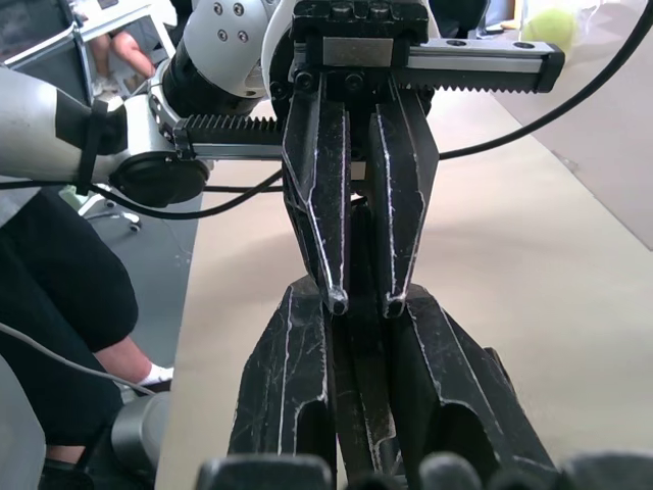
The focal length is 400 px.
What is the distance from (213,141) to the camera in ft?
0.56

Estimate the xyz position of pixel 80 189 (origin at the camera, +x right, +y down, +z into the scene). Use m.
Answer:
(-0.174, -0.038, 0.279)

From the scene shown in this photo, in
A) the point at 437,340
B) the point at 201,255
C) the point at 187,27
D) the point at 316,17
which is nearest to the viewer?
the point at 437,340

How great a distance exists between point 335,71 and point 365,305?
0.06 meters

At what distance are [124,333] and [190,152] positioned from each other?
75.9 cm

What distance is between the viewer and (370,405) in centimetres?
7.6

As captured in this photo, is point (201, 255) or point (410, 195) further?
point (201, 255)

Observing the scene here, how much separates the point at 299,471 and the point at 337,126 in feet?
0.24

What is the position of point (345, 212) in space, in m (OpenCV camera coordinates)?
(0.004, -0.006, 0.077)

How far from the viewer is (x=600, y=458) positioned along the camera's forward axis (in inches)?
1.77

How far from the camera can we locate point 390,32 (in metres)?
0.10

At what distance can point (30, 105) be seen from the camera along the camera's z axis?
0.825 ft

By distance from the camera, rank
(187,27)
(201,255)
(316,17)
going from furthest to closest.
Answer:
1. (201,255)
2. (187,27)
3. (316,17)

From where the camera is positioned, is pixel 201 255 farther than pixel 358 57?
Yes

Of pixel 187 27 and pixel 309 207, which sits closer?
pixel 309 207

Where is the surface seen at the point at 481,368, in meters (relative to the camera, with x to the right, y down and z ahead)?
(0.024, 0.020, 0.062)

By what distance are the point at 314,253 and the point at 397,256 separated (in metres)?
0.01

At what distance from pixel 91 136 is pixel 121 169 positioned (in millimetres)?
31

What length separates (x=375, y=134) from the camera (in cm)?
9.5

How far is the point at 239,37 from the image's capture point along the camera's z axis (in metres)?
0.20

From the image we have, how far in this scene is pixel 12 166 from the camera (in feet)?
0.84

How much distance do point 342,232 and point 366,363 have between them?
0.03 metres

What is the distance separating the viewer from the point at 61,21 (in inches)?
45.26
